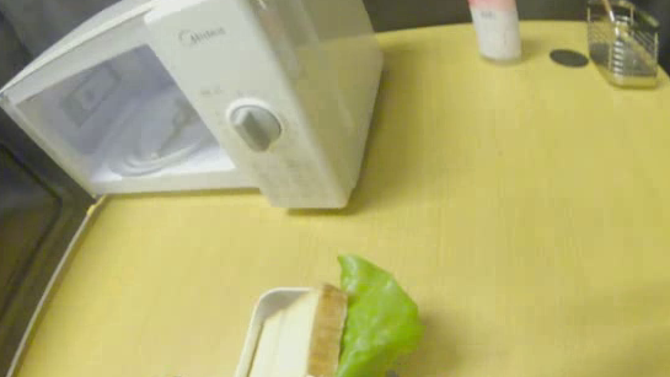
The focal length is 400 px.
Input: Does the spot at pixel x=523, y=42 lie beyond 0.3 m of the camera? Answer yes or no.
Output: yes
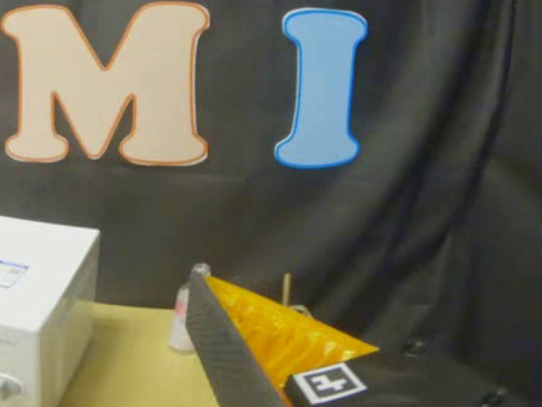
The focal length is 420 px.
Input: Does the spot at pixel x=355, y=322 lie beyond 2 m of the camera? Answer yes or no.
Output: no
